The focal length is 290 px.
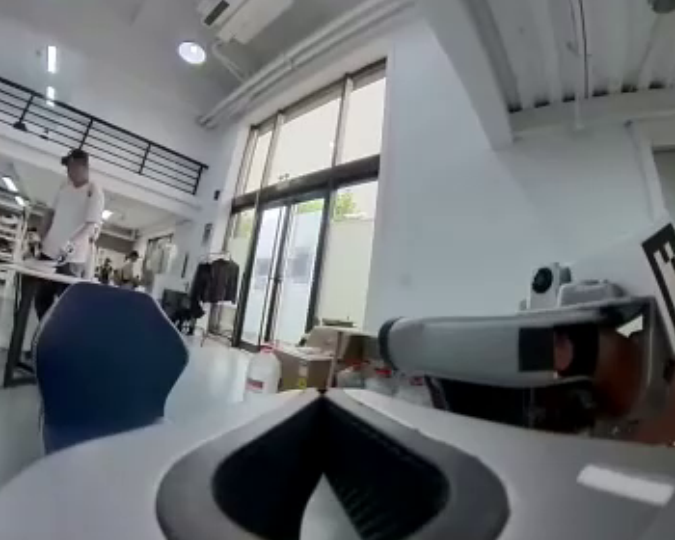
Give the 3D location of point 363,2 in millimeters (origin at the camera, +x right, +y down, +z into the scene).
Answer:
(377, -3486, 2947)

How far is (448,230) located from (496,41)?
4.865 ft

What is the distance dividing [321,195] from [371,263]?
144.1 centimetres

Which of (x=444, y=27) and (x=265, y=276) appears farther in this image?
(x=265, y=276)

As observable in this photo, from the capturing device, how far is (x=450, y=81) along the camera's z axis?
2.549 m

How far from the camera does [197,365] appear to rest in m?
2.997

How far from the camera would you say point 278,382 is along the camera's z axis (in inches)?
88.18

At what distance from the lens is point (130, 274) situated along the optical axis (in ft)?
18.128

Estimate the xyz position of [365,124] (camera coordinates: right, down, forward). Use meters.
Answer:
(0.382, -1.929, 3.583)

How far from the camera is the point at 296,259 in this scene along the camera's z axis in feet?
13.003

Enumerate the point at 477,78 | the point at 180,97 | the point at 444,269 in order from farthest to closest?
the point at 180,97 > the point at 444,269 > the point at 477,78

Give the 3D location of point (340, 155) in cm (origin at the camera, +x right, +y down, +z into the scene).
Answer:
(4.5, -154.6, 373.7)

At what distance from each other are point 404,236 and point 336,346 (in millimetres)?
1166

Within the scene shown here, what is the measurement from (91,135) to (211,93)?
8.168 ft

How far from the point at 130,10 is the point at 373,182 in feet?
16.634

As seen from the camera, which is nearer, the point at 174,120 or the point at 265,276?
the point at 265,276

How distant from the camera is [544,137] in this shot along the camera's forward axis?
77.02 inches

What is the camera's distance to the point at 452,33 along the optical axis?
123.0cm

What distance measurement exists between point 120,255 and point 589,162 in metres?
8.313

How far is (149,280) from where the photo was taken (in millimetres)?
5367

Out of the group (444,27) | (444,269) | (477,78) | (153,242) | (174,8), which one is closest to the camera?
(444,27)

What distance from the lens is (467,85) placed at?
5.210 feet

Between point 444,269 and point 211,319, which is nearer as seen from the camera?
point 444,269
